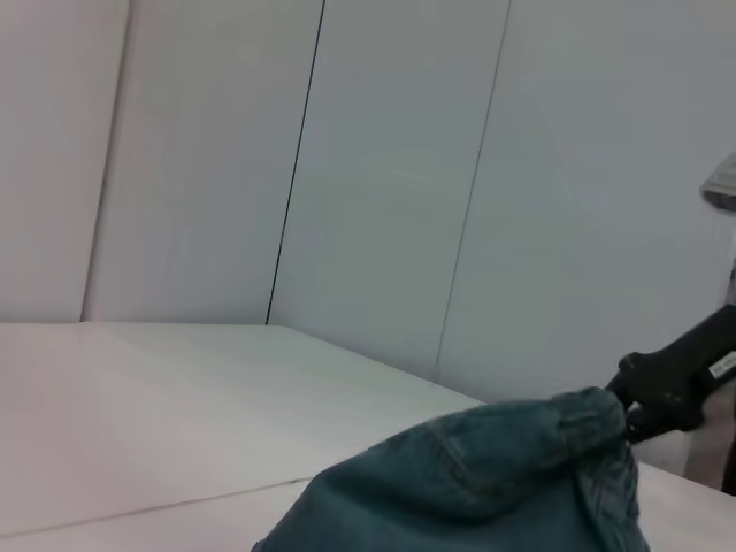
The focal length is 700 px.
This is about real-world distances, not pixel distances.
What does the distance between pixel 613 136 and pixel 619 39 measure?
142 millimetres

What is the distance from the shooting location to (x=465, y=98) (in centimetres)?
118.7

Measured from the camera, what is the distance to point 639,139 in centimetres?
100.3

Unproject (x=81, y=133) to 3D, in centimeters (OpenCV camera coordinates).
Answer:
(-39.9, -20.9, 101.1)

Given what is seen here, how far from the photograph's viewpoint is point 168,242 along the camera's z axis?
1168 millimetres

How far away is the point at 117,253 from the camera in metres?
1.102

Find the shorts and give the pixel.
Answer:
(483, 496)

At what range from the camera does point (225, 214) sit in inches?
49.14

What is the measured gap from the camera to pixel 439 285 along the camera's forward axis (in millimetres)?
1195

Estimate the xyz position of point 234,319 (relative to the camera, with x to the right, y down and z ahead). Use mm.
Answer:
(-237, 74, 1316)

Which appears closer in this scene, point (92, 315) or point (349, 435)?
point (349, 435)

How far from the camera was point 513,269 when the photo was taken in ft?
3.654

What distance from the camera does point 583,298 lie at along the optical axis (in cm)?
103.3

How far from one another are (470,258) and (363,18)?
0.497 meters

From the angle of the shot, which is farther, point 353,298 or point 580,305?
point 353,298

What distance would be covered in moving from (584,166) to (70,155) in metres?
0.748

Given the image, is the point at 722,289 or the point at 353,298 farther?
the point at 353,298

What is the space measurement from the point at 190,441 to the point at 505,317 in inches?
23.80
